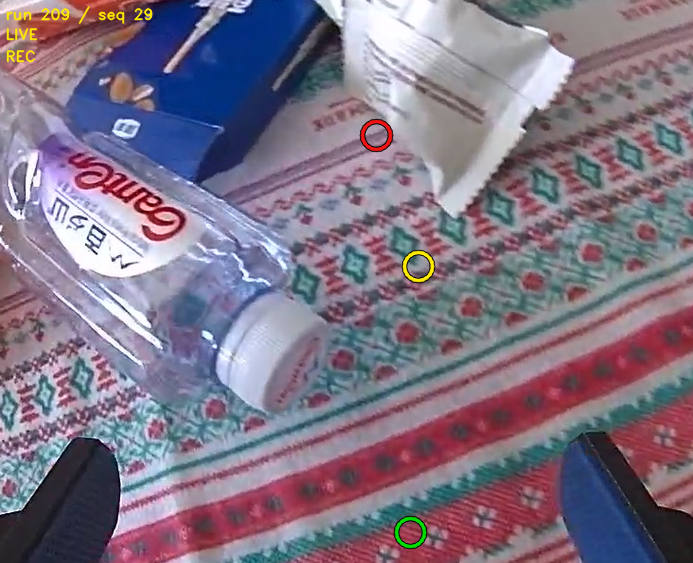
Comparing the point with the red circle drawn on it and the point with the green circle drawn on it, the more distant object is the point with the red circle drawn on it.
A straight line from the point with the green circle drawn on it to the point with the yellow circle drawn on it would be 3.4in long.
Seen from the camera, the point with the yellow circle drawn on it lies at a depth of 9.0in.
